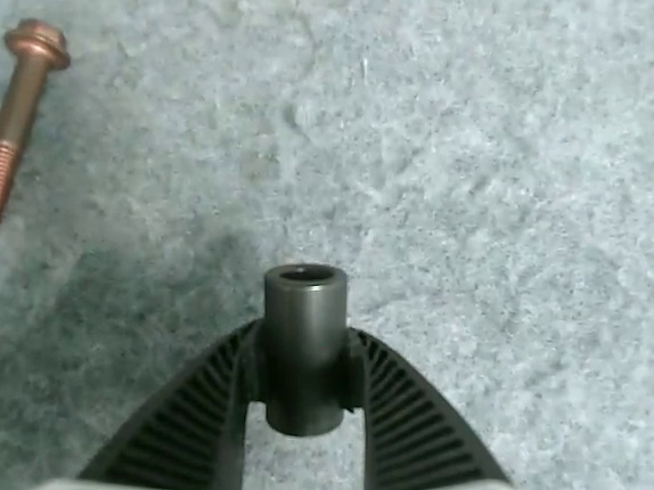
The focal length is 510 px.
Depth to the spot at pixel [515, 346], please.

169 mm.

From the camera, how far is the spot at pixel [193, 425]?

88 mm.

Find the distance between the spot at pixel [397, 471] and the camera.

82 mm.

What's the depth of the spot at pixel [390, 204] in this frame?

181 mm.

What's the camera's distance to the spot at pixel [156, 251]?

165 mm.

